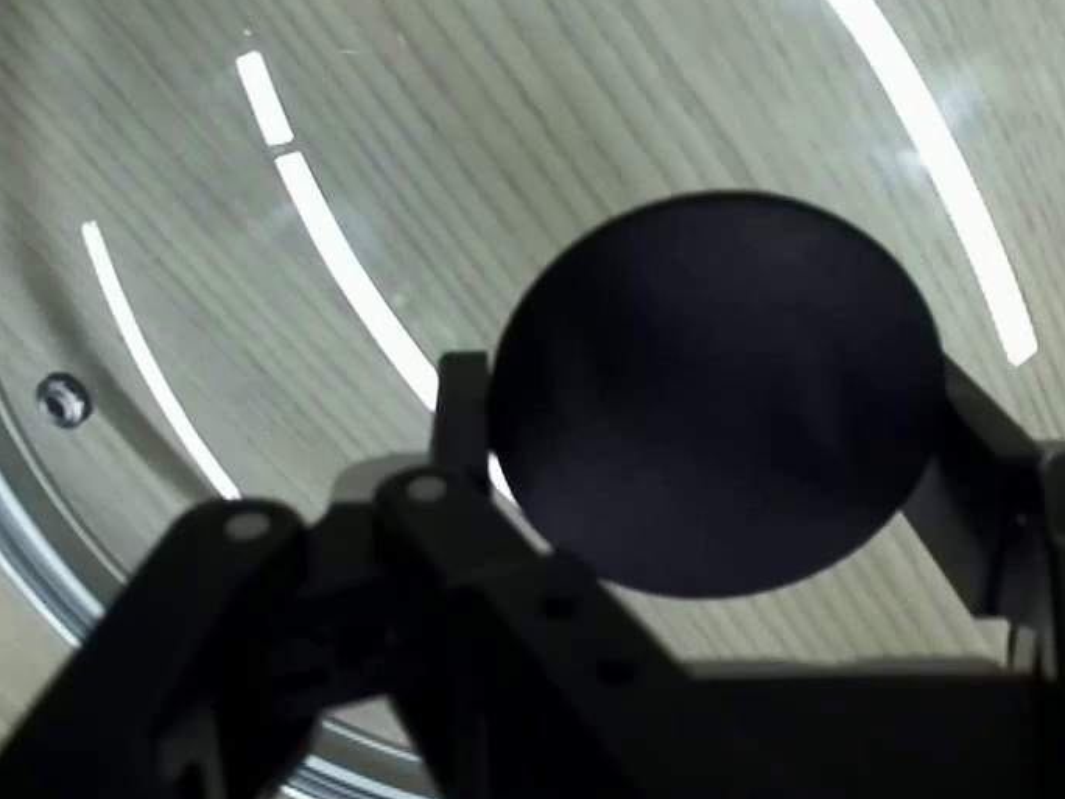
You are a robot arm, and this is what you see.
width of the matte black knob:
5.8 cm.
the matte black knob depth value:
14.4 cm.
